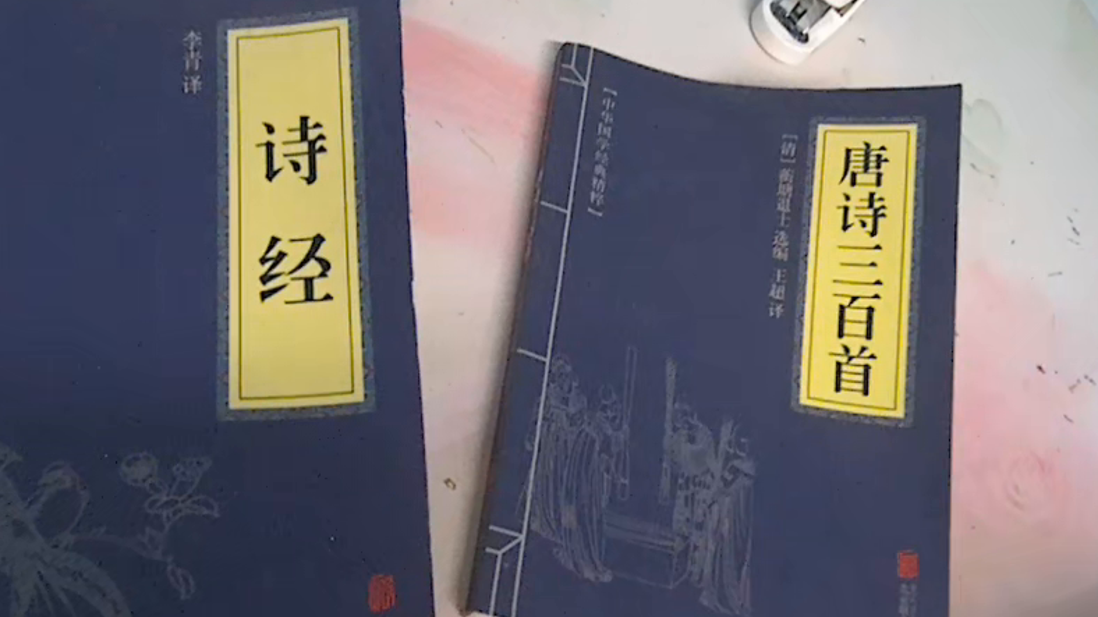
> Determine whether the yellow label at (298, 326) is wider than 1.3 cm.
Yes.
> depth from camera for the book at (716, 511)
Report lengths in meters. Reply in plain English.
Seen from the camera, the book at (716, 511) lies at a depth of 0.254 m.
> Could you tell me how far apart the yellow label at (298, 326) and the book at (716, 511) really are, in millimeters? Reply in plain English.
distance from the yellow label at (298, 326) to the book at (716, 511) is roughly 120 mm
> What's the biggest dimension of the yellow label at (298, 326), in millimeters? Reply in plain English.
Judging from the image, the yellow label at (298, 326) is about 89 mm long.
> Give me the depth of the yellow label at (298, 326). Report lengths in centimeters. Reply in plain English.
Seen from the camera, the yellow label at (298, 326) lies at a depth of 21.0 cm.
